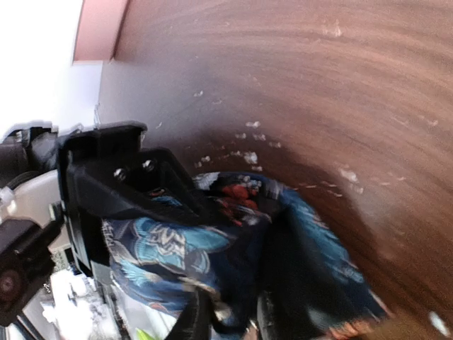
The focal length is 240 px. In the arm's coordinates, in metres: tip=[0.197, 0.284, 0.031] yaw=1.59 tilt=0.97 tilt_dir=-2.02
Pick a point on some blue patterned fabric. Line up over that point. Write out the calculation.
Blue patterned fabric: pixel (161, 260)
Where the gripper would land: (270, 280)
Error right in the image ~ -0.008 m
Error up in the image ~ 0.022 m
Image right, in the arm's axes = (cos(yaw), sin(yaw)) = (cos(1.59), sin(1.59)) = (-0.019, 1.000)
Image up, in the arm's axes = (-sin(yaw), cos(yaw)) = (-1.000, -0.019)
Move = error right * image right + error up * image up = -0.008 * (-0.019, 1.000) + 0.022 * (-1.000, -0.019) = (-0.022, -0.008) m
New position = tip + move = (0.197, 0.284) + (-0.022, -0.008) = (0.175, 0.276) m
Distance to move = sqrt((-0.022)**2 + (-0.008)**2) = 0.023 m
Lined up before the move (within 0.02 m)? 0.023 >= 0.02, so no
